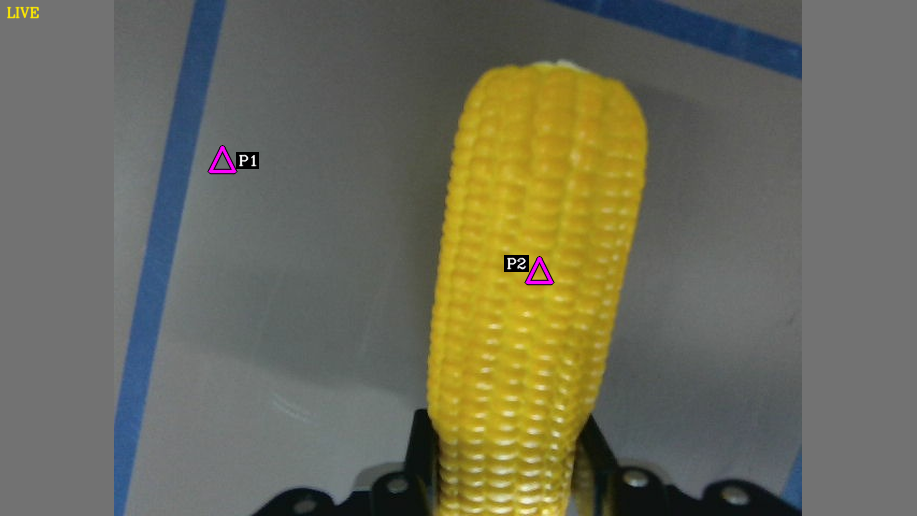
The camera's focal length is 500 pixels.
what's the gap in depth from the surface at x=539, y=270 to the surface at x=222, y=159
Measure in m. 0.047 m.
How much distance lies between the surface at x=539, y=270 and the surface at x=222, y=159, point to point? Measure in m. 0.114 m.
